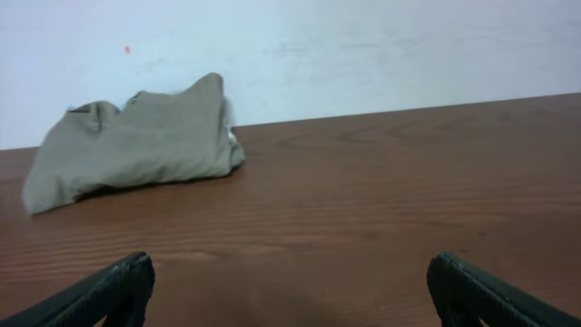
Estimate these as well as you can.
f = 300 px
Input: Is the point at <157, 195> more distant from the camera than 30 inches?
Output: Nope.
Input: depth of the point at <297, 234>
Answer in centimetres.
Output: 33.8
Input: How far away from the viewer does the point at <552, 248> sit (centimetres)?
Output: 30.2
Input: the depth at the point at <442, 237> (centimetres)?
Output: 32.2
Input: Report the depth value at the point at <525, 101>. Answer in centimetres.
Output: 64.8
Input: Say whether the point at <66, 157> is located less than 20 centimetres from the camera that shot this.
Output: Nope.
